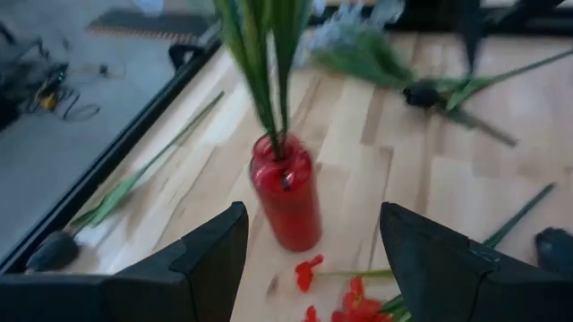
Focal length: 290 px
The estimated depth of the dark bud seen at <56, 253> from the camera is 305mm.
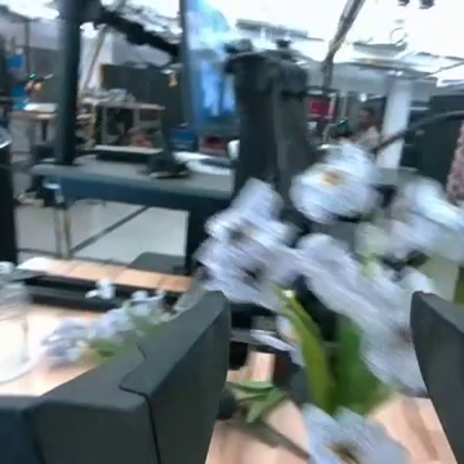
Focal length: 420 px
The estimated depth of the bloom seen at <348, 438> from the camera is 208mm.
